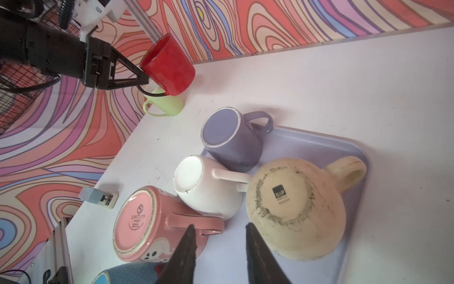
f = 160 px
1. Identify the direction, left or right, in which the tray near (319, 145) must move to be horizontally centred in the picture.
left
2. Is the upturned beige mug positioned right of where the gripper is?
yes
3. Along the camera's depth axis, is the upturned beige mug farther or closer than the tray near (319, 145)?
closer
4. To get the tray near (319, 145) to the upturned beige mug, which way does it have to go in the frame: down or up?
down
